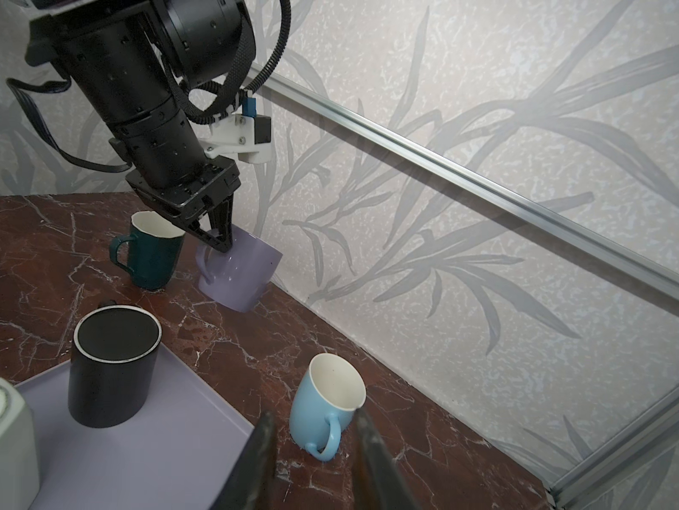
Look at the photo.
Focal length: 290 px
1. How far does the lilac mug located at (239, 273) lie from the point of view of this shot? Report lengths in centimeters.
32.1 centimetres.
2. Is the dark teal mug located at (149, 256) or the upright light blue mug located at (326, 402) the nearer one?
The upright light blue mug.
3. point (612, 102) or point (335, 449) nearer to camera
Point (335, 449).
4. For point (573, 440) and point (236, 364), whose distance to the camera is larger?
Point (573, 440).
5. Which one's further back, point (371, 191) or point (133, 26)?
Point (371, 191).
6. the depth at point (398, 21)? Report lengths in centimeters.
53.9 centimetres.
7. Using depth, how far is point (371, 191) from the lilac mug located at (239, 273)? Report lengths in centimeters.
37.8 centimetres.
